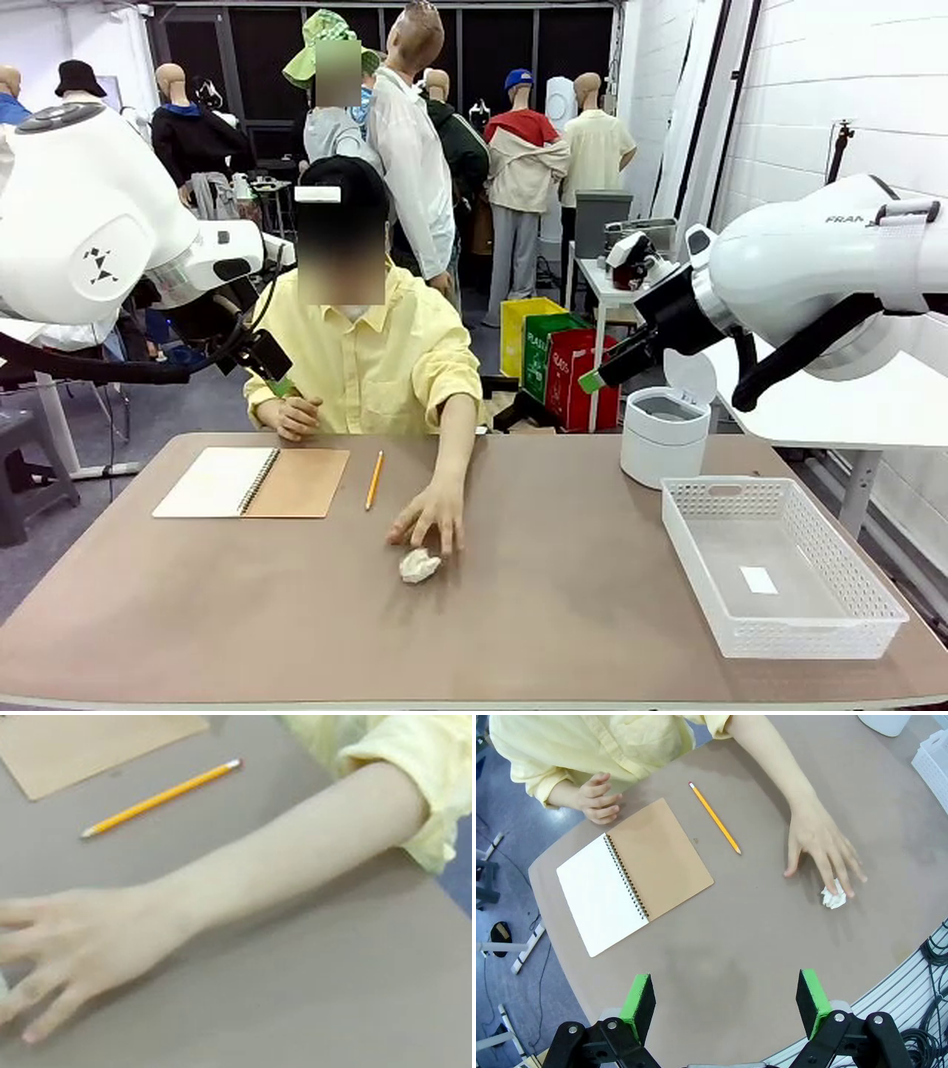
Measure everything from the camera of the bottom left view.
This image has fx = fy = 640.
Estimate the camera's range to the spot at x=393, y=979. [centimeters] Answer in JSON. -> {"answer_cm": 53.1}
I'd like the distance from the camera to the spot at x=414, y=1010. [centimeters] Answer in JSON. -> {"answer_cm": 51.7}
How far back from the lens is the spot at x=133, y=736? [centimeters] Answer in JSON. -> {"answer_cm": 65.4}
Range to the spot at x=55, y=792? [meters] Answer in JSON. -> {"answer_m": 0.602}
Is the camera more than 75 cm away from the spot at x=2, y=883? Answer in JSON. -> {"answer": false}
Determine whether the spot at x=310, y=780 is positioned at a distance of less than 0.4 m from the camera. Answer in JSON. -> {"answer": false}
